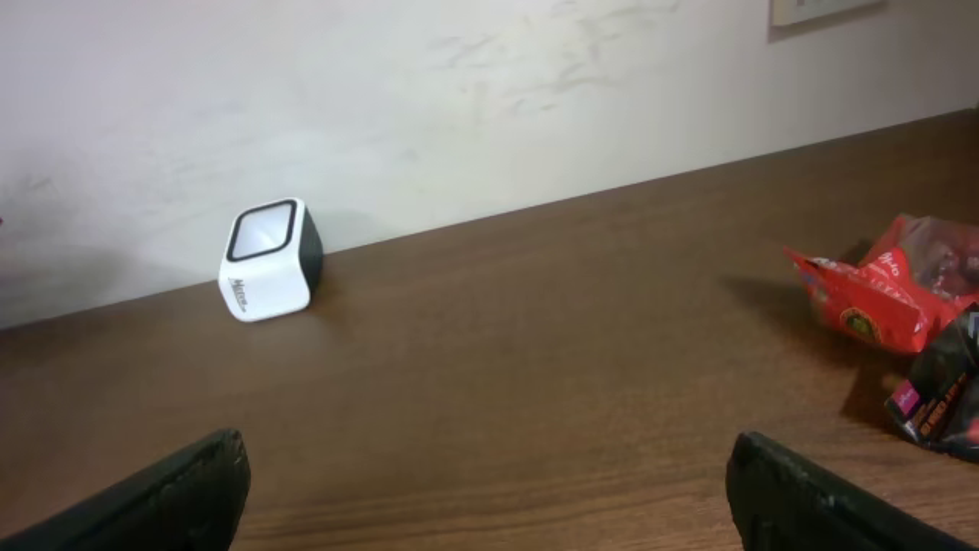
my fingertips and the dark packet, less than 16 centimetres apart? no
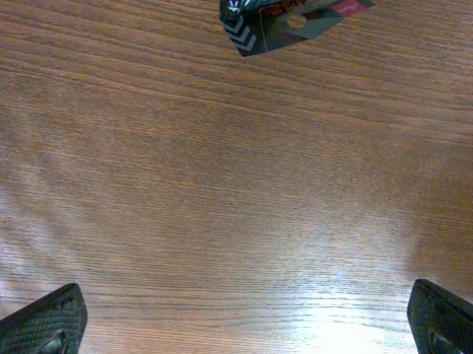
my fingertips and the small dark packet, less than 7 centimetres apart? no
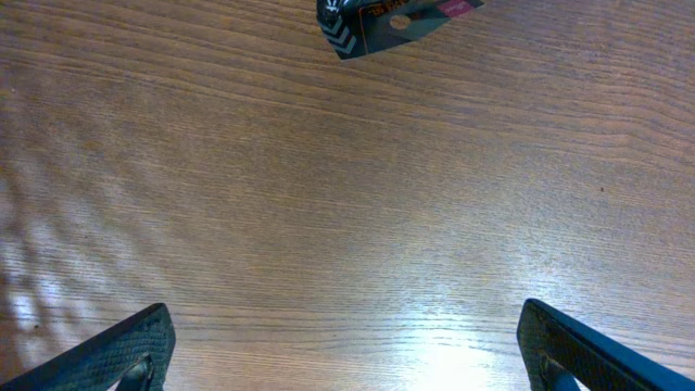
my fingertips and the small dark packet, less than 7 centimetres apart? no
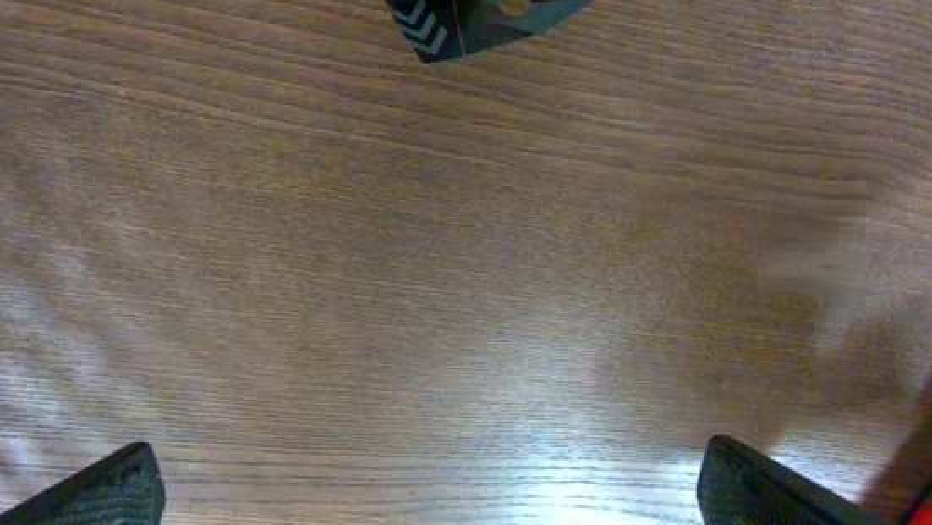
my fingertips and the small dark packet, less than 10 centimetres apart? no
